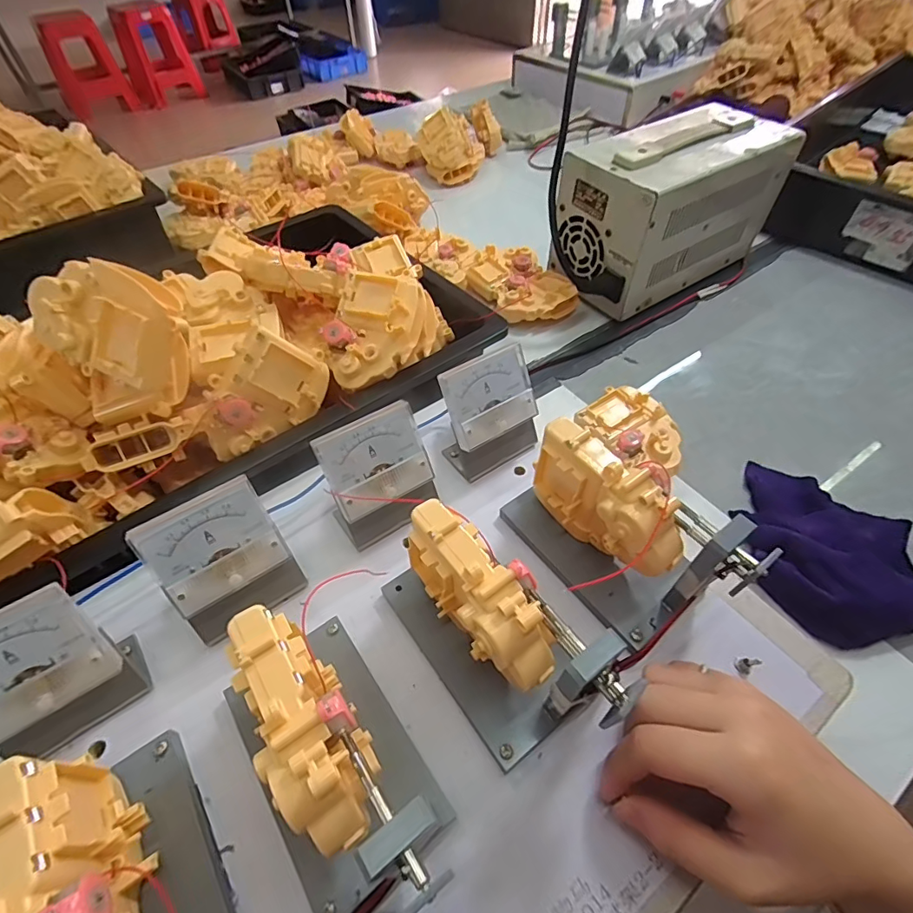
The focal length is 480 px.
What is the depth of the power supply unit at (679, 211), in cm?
57.9
